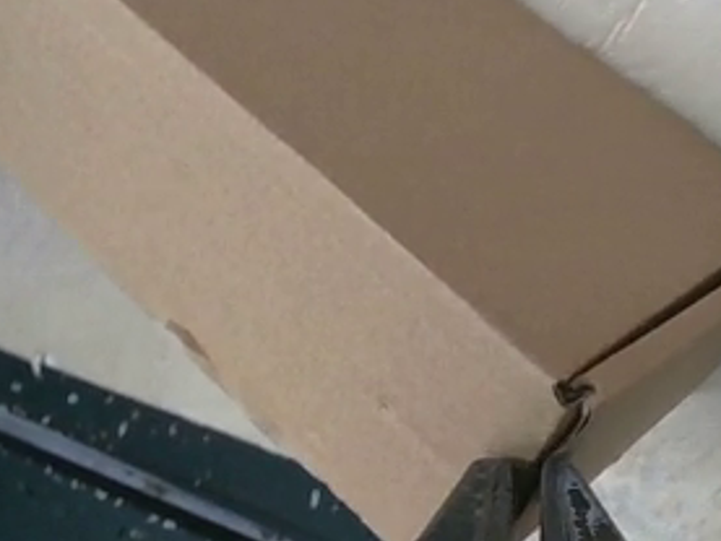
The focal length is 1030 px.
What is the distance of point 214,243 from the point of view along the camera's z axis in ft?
0.574

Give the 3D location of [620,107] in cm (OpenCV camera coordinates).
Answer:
(5.3, -3.3, 20.7)

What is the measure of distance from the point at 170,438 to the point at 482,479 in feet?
0.776

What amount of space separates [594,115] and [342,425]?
81mm

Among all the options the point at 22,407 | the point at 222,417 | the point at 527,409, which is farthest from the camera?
the point at 22,407

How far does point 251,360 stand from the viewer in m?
0.177

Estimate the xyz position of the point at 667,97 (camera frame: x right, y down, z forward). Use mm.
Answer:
(65, -37, 215)

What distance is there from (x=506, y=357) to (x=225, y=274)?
0.056m

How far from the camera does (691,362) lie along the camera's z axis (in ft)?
0.556

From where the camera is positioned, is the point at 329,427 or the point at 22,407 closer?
the point at 329,427

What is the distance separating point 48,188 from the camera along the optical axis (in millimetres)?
202

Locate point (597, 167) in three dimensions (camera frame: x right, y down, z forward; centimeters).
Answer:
(4.3, -1.9, 18.5)

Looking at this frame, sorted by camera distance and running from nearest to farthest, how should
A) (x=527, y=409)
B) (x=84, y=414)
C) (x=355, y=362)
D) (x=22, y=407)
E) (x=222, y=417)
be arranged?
(x=527, y=409), (x=355, y=362), (x=222, y=417), (x=84, y=414), (x=22, y=407)

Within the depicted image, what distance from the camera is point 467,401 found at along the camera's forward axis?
14.7 cm

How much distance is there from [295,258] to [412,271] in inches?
0.91

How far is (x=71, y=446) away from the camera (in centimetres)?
39.3

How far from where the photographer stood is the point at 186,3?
0.588 ft

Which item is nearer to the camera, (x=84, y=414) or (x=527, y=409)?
(x=527, y=409)

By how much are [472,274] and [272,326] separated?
3.9 centimetres

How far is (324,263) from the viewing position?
15.9 cm

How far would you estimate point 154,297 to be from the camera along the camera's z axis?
19.0cm

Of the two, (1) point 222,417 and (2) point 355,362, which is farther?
(1) point 222,417

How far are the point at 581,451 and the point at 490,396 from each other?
0.056 ft
